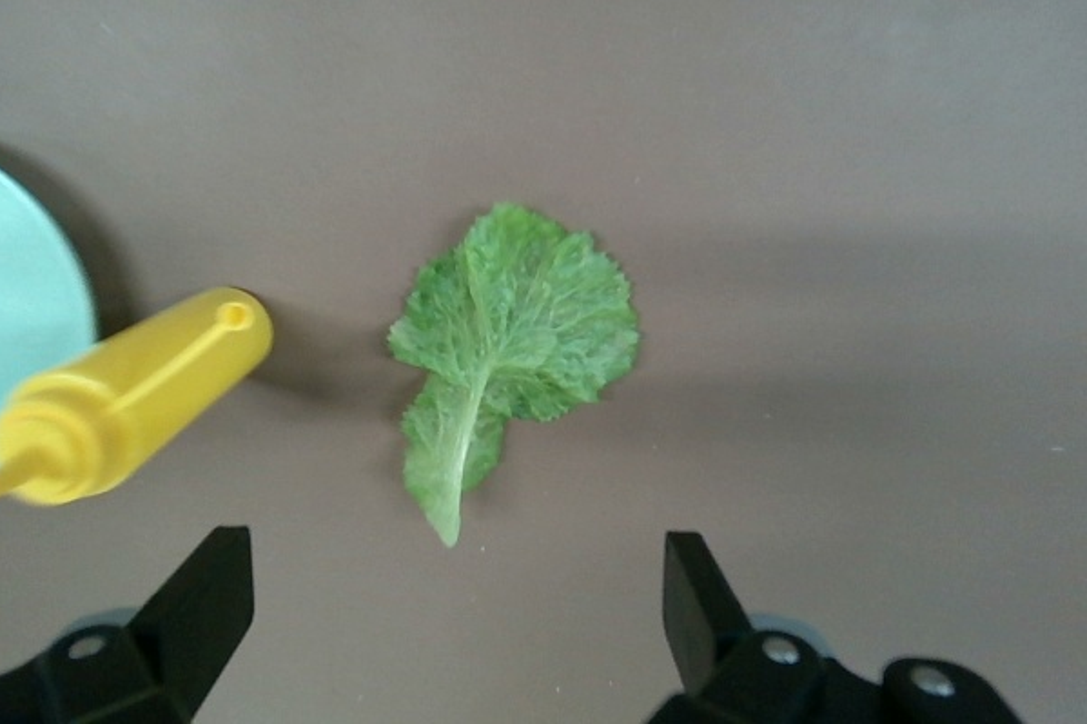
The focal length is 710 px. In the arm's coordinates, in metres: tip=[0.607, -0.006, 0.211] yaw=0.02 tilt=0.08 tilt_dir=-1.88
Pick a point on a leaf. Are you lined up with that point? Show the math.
Leaf: pixel (519, 323)
Where the gripper would land: (495, 336)
Offset right in the image ≈ 0.012 m
Offset up in the image ≈ 0.006 m
Image right, in the arm's axes = (cos(yaw), sin(yaw)) = (cos(0.02), sin(0.02)) = (1.000, 0.020)
Image up, in the arm's axes = (-sin(yaw), cos(yaw)) = (-0.020, 1.000)
Move = offset right × image right + offset up × image up = 0.012 × (1.000, 0.020) + 0.006 × (-0.020, 1.000) = (0.012, 0.006) m
Goal = tip + move = (0.607, -0.006) + (0.012, 0.006) = (0.619, 0.000) m
Length of the move = √(0.012² + 0.006²) = 0.013 m
Lined up (within 0.02 m)? 0.013 < 0.02, so yes
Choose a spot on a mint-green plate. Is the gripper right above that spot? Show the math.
Mint-green plate: pixel (8, 293)
Where the gripper would land: (495, 336)
Offset right in the image ≈ -0.256 m
Offset up in the image ≈ 0.023 m
Image right, in the arm's axes = (cos(yaw), sin(yaw)) = (cos(0.02), sin(0.02)) = (1.000, 0.020)
Image up, in the arm's axes = (-sin(yaw), cos(yaw)) = (-0.020, 1.000)
Move = offset right × image right + offset up × image up = -0.256 × (1.000, 0.020) + 0.023 × (-0.020, 1.000) = (-0.256, 0.018) m
Goal = tip + move = (0.607, -0.006) + (-0.256, 0.018) = (0.351, 0.012) m
Length of the move = √((-0.256)² + 0.018²) = 0.257 m
Lined up (within 0.02 m)? 0.257 ≥ 0.02, so no
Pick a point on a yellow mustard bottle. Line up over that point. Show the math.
Yellow mustard bottle: pixel (84, 423)
Where the gripper would land: (495, 336)
Offset right in the image ≈ -0.130 m
Offset up in the image ≈ 0.006 m, ignoring height (the point only appears below the landing spot because of the viewpoint)
Image right, in the arm's axes = (cos(yaw), sin(yaw)) = (cos(0.02), sin(0.02)) = (1.000, 0.020)
Image up, in the arm's axes = (-sin(yaw), cos(yaw)) = (-0.020, 1.000)
Move = offset right × image right + offset up × image up = -0.130 × (1.000, 0.020) + 0.006 × (-0.020, 1.000) = (-0.130, 0.003) m
Goal = tip + move = (0.607, -0.006) + (-0.130, 0.003) = (0.477, -0.003) m
Length of the move = √((-0.130)² + 0.003²) = 0.130 m
Lined up already (within 0.02 m)? 0.130 ≥ 0.02, so no
